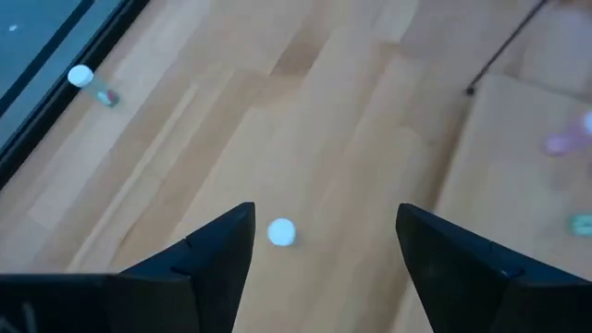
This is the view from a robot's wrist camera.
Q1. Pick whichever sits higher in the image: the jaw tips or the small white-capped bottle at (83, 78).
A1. the small white-capped bottle at (83, 78)

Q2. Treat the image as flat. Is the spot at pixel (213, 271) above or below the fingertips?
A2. below

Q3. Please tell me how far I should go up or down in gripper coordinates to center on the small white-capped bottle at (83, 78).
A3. up: 3.7 cm

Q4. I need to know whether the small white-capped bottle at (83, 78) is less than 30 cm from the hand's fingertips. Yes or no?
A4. no

